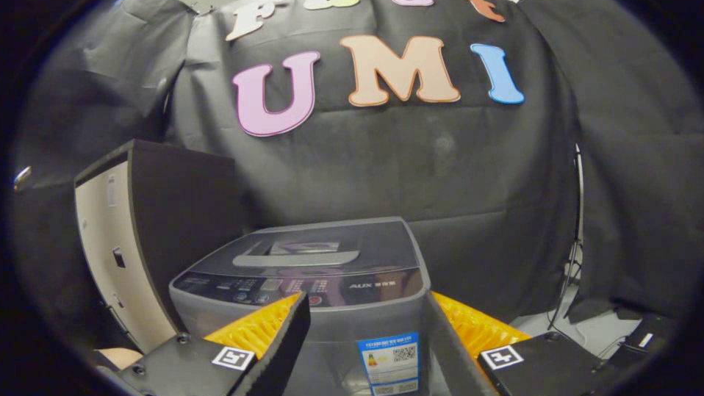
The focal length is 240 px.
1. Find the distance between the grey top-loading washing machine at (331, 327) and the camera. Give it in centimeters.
20.1 cm.
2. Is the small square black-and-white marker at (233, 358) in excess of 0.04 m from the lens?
Yes.
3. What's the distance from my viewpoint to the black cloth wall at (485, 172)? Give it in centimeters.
61.7 cm.
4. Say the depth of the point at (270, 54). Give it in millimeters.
632 mm.
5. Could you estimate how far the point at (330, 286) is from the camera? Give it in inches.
9.9 in.
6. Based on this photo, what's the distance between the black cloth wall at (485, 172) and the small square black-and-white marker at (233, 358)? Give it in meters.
0.719 m.
